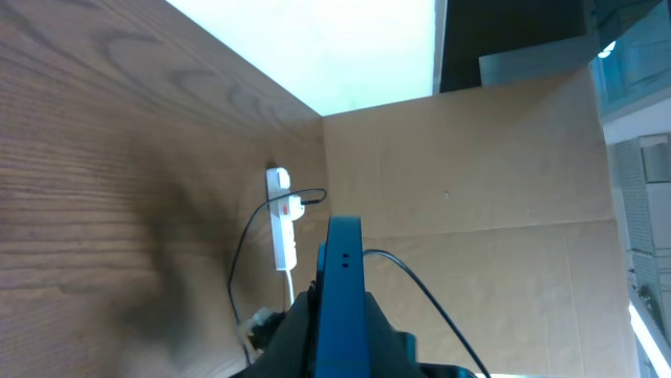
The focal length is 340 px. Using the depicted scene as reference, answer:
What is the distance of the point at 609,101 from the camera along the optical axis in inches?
103.03

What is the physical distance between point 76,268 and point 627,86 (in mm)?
3417

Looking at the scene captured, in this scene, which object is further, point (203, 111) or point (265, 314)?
point (203, 111)

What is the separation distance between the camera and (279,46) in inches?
24.62

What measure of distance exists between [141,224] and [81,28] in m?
0.204

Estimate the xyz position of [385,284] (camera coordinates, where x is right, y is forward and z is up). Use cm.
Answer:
(14.1, 102.4, -28.4)

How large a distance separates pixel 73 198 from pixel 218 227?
22.4 centimetres

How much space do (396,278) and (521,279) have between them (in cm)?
33.6

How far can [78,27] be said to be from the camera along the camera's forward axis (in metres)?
0.330

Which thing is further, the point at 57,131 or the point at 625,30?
the point at 625,30

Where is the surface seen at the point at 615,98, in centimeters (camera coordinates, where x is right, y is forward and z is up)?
(217.7, 264.1, 71.5)

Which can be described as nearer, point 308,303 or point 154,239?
point 308,303

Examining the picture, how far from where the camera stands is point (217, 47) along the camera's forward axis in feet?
1.878

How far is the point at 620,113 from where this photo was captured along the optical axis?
86.62 inches

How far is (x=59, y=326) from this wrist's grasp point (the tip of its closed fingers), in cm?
31.0

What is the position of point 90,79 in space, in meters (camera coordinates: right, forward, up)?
(-0.247, 0.336, 0.110)

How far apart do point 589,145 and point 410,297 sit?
2.052 ft

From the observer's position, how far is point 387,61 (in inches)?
28.97

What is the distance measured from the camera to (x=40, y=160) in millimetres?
283

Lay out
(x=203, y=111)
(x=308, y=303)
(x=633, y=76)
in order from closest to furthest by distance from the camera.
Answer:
(x=308, y=303) → (x=203, y=111) → (x=633, y=76)

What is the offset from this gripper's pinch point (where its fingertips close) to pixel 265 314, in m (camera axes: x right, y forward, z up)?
(-0.070, 0.238, -0.089)

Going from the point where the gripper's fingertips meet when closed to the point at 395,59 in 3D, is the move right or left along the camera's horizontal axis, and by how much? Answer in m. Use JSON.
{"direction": "right", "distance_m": 0.124}

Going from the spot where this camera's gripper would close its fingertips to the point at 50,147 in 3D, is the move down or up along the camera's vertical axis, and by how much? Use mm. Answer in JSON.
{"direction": "up", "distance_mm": 70}

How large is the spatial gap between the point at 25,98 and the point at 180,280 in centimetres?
24.8

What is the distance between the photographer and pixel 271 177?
0.689m

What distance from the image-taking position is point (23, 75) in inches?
10.96

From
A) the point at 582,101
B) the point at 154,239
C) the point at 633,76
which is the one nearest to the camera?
the point at 154,239
